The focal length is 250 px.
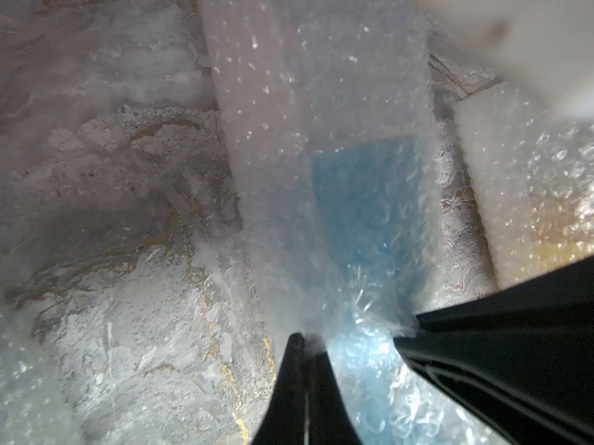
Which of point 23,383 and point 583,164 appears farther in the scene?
point 23,383

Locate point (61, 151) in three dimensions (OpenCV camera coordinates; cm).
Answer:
(-13.1, -3.8, 14.5)

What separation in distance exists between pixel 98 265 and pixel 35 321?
0.135 ft

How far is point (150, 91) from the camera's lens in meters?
0.150

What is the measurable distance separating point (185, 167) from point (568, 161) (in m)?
0.211

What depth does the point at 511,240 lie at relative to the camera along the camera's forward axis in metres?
0.159

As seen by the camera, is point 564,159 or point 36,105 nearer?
point 564,159

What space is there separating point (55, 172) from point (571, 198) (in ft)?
0.921

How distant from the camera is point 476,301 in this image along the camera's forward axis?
7.7 centimetres

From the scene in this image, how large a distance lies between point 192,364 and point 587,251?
9.16 inches

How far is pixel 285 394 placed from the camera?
6.8cm

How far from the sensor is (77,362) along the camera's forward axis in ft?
0.499

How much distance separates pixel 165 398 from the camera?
0.528ft

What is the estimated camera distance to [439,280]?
7.30 inches

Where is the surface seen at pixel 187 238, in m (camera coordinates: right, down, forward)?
(-0.067, 0.009, 0.158)

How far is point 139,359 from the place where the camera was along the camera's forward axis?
0.157m
